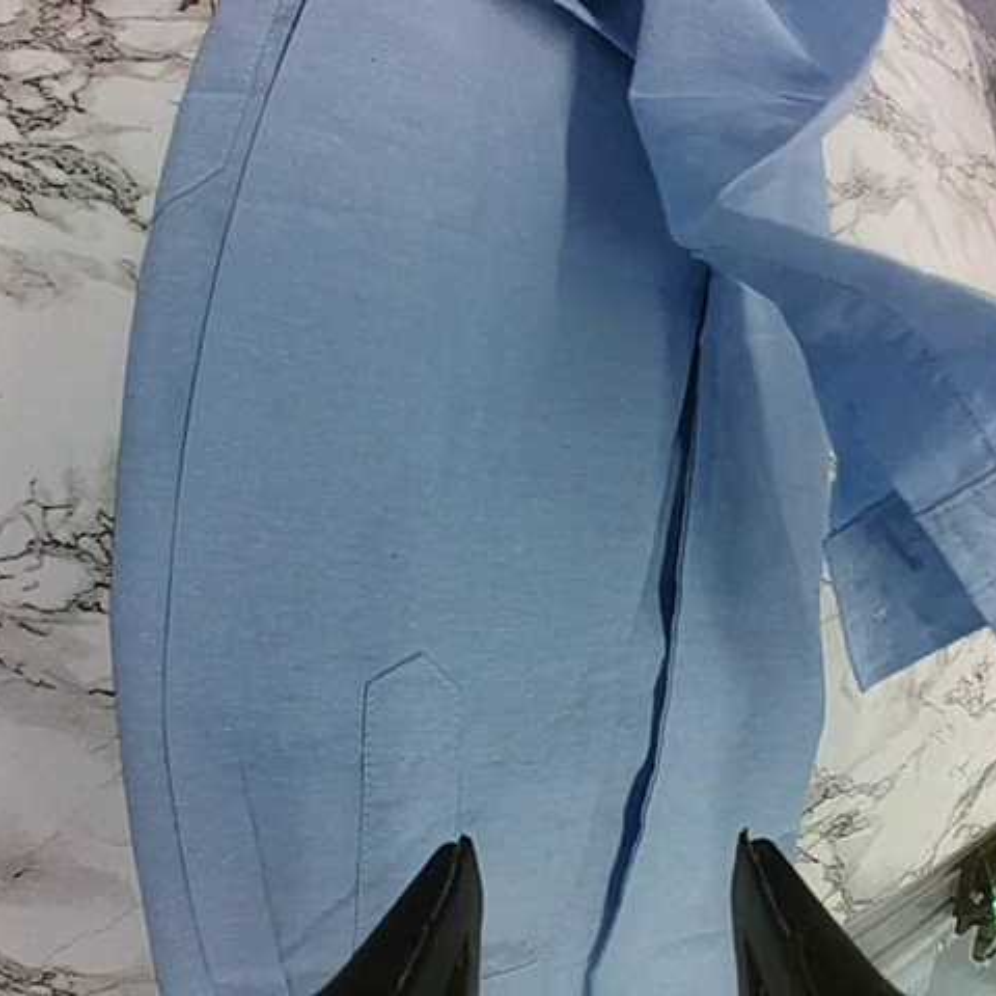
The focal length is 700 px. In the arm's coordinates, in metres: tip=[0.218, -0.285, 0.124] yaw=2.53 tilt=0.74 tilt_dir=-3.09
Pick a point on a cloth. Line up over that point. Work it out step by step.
Cloth: pixel (507, 341)
Going straight down, the gripper lands at: (371, 702)
Error right in the image ≈ 0.044 m
Error up in the image ≈ 0.105 m
Image right, in the arm's axes = (cos(yaw), sin(yaw)) = (cos(2.53), sin(2.53)) = (-0.819, 0.574)
Image up, in the arm's axes = (-sin(yaw), cos(yaw)) = (-0.574, -0.819)
Move = error right * image right + error up * image up = 0.044 * (-0.819, 0.574) + 0.105 * (-0.574, -0.819) = (-0.096, -0.061) m
Target = tip + move = (0.218, -0.285) + (-0.096, -0.061) = (0.122, -0.346) m
Distance to move = sqrt((-0.096)^2 + (-0.061)^2) = 0.114 m
Lined up already (within 0.02 m)? 0.114 >= 0.02, so no
